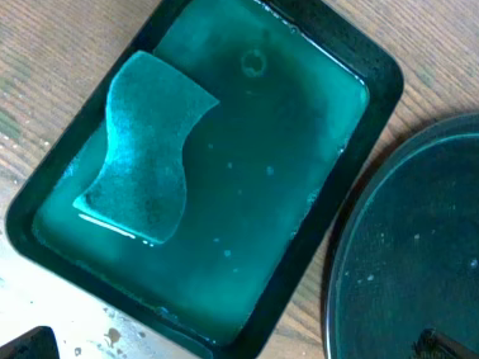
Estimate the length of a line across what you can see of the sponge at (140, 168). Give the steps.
Real span: about 11.7 cm
Endpoints: (120, 233), (172, 67)
Apparent span = sqrt((172 - 120)^2 + (233 - 67)^2) = 174 px
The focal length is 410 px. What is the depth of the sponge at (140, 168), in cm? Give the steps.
Depth = focal length * real span / apparent span = 410 * 11.7 / 174 = 27.6 cm
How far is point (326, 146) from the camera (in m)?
0.344
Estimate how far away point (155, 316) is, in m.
0.296
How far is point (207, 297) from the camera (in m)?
0.310
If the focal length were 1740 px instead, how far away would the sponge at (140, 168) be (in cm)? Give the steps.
Depth = focal length * real span / apparent span = 1740 * 11.7 / 174 = 117.0 cm
